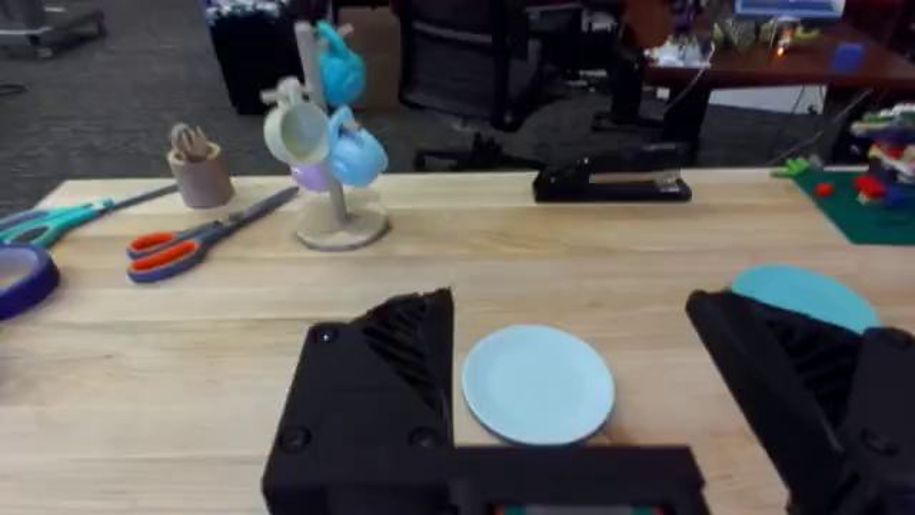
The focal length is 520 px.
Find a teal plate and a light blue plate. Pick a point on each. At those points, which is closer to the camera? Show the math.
Teal plate: at (804, 298), depth ≈ 47.3 cm
Light blue plate: at (536, 385), depth ≈ 39.8 cm
Depths: 39.8 < 47.3
Closer: light blue plate
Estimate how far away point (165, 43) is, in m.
4.625
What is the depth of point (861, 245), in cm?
54.2
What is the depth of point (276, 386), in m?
0.407
